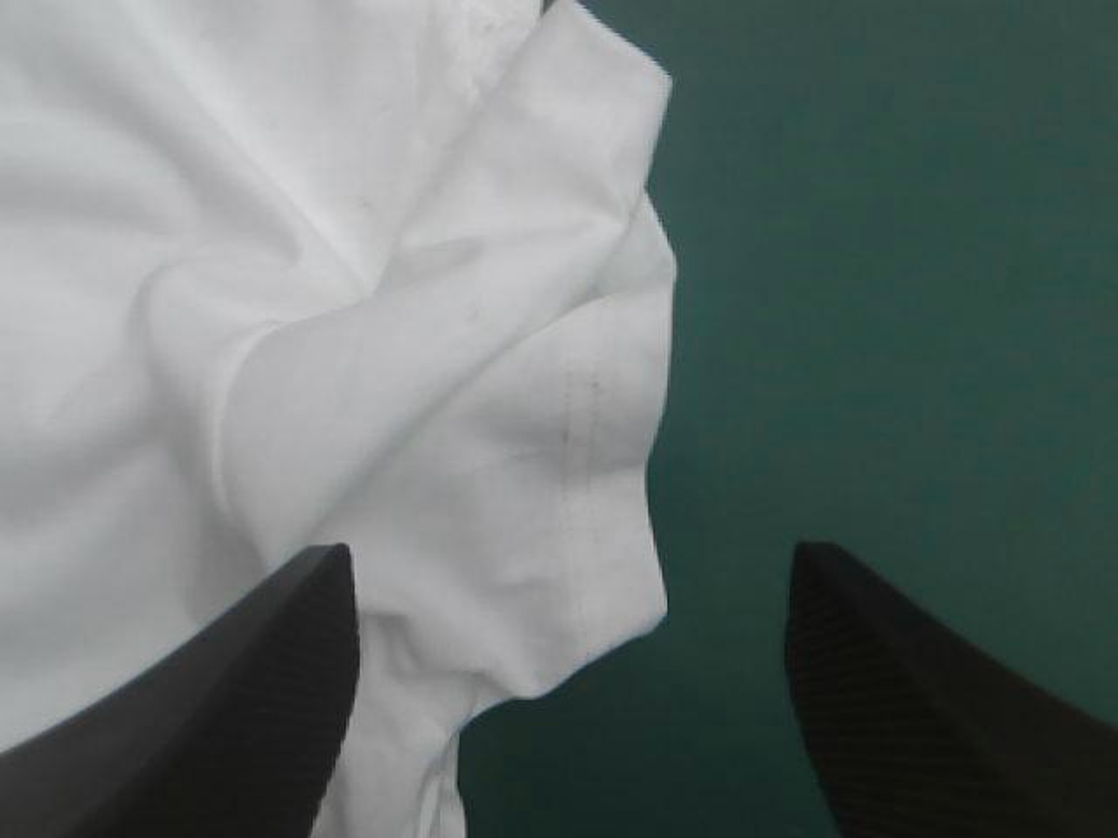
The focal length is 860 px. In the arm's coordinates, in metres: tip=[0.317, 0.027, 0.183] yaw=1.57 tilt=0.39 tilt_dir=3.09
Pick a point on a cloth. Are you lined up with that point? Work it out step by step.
Cloth: at (339, 266)
Spot straight below the gripper: (553, 521)
Error right in the image ≈ -0.057 m
Error up in the image ≈ 0.063 m
Image right, in the arm's axes = (cos(yaw), sin(yaw)) = (cos(1.57), sin(1.57)) = (0.001, 1.000)
Image up, in the arm's axes = (-sin(yaw), cos(yaw)) = (-1.000, 0.001)
Move = error right · image right + error up · image up = -0.057 · (0.001, 1.000) + 0.063 · (-1.000, 0.001) = (-0.063, -0.057) m
Target = tip + move = (0.317, 0.027) + (-0.063, -0.057) = (0.254, -0.030) m
Length of the move = √((-0.063)² + (-0.057)²) = 0.085 m
Lined up (within 0.02 m)? 0.085 ≥ 0.02, so no
